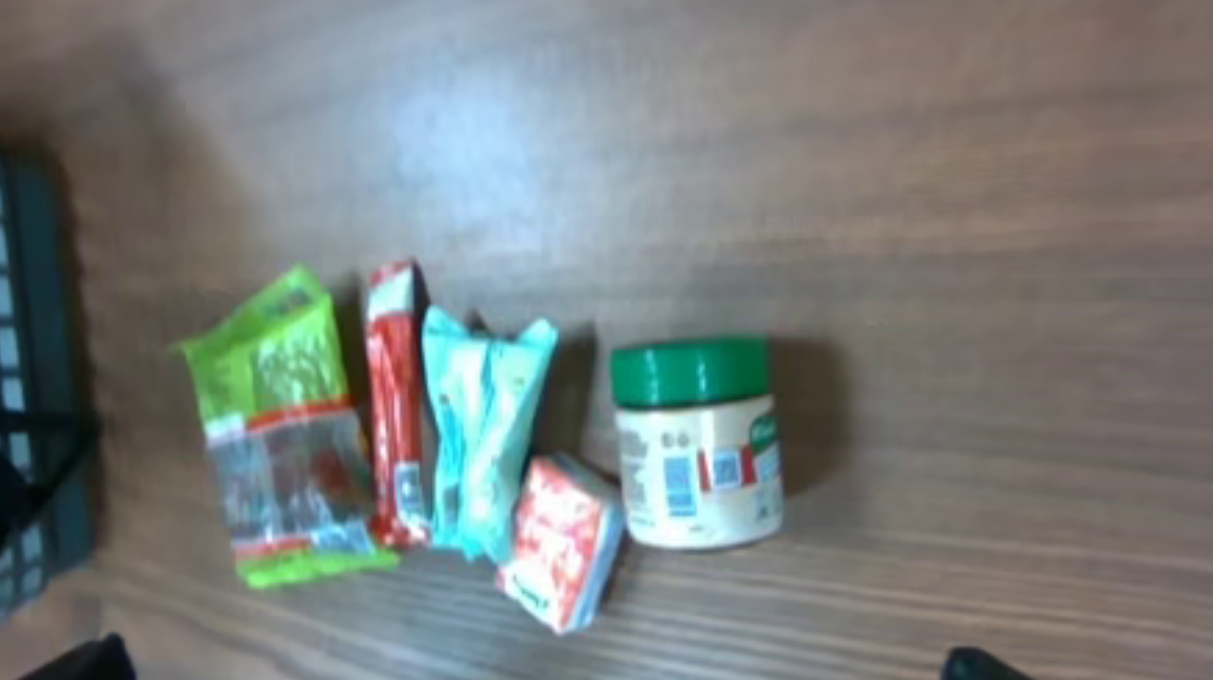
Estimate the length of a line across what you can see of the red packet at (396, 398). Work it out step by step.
Physical size ≈ 15.3 cm
Endpoints: (393, 265), (401, 545)
Apparent size = √((401 - 393)² + (545 - 265)²) = 280 px
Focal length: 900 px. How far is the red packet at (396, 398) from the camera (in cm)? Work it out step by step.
Depth = focal length · physical size / apparent size = 900 · 15.3 / 280 = 49.2 cm
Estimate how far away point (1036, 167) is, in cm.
34.0
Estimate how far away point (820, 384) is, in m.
0.390
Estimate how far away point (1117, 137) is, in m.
0.326
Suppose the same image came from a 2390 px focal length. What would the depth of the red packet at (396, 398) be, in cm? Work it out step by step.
Depth = focal length · physical size / apparent size = 2390 · 15.3 / 280 = 130.6 cm
